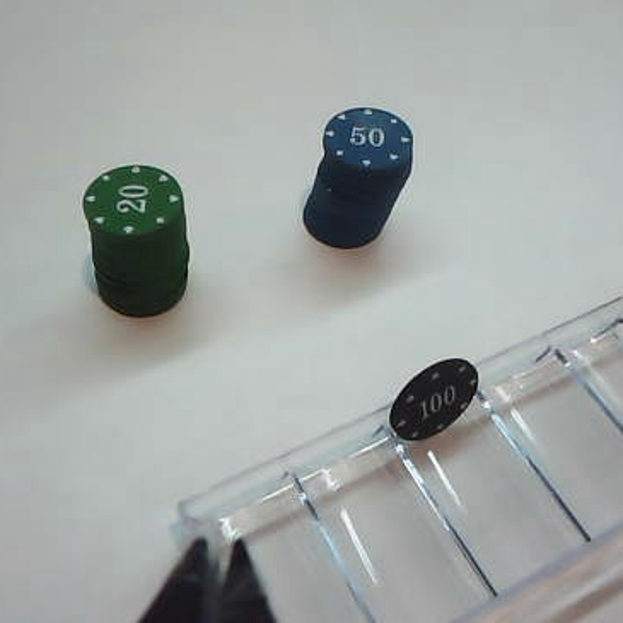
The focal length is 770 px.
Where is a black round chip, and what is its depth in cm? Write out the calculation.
Pixel: (437, 395)
Edges: (398, 435), (469, 364)
Span in pixels = √((469 - 398)² + (435 - 364)²) = 100 px
Actual span ≈ 3.7 cm
Depth = focal length × actual span / span in pixels = 770 × 3.7 / 100 = 28.5 cm
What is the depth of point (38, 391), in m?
0.306
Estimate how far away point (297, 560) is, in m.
0.268
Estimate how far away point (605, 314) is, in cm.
34.1
